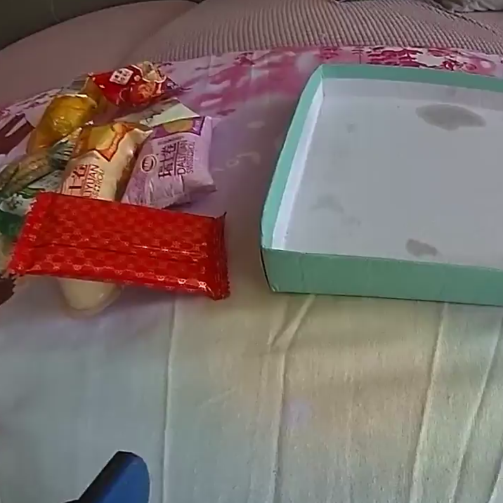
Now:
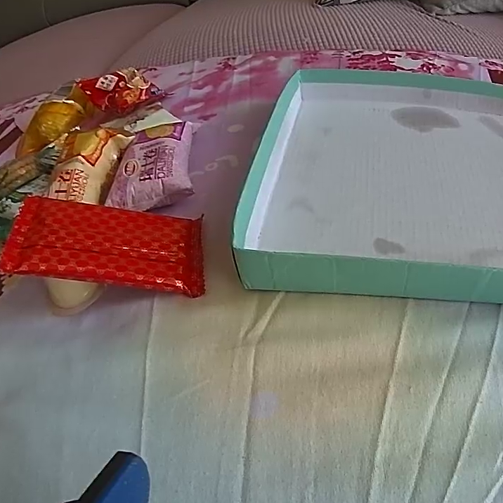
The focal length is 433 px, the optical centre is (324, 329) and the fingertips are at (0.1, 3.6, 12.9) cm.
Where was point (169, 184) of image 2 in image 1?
[189, 180]
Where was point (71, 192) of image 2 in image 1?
[86, 188]
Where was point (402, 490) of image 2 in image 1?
out of view
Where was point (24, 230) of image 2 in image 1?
[37, 228]
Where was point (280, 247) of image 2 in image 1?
[309, 247]
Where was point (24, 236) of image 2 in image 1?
[36, 234]
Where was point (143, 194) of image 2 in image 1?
[162, 191]
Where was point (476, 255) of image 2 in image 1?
out of view
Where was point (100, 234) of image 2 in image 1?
[118, 233]
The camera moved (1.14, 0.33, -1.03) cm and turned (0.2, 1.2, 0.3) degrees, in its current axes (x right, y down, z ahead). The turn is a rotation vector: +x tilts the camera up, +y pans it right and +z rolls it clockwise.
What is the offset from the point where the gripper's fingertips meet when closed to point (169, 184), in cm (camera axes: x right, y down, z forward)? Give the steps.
Same point in image 1: (189, 180)
Lens distortion: too large to triangulate
Depth ≈ 25.8 cm
Right of the camera ≈ -10.1 cm
Down from the camera ≈ -9.5 cm
From the fingertips = (right, down, depth) - fingertips = (-10.1, -9.5, 25.8) - (0.1, 3.6, 12.9) = (-10.2, -13.1, 12.9) cm
Between the fingers? no
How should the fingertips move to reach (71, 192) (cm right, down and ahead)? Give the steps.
Same point in image 1: (86, 188)
Lens distortion: too large to triangulate
Depth ≈ 24.3 cm
Right of the camera ≈ -17.0 cm
Down from the camera ≈ -9.1 cm
From the fingertips = (right, down, depth) - fingertips = (-17.0, -9.1, 24.3) - (0.1, 3.6, 12.9) = (-17.1, -12.7, 11.4) cm
Between the fingers? no
